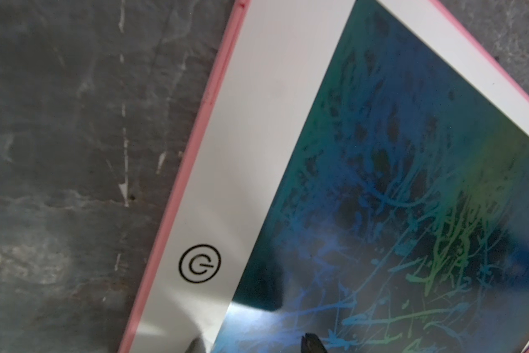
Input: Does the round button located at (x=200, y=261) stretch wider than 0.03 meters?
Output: no
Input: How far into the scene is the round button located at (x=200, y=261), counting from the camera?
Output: ~87 millimeters
